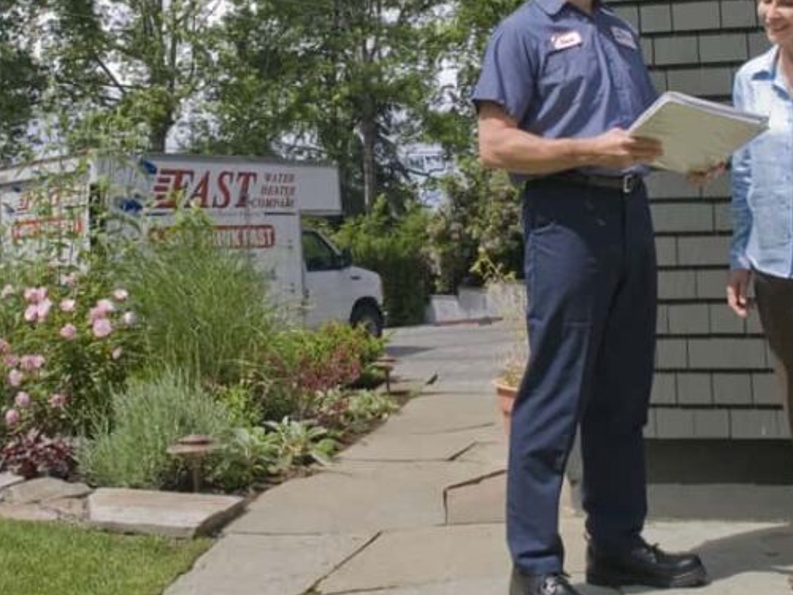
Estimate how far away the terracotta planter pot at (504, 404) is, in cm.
482.8
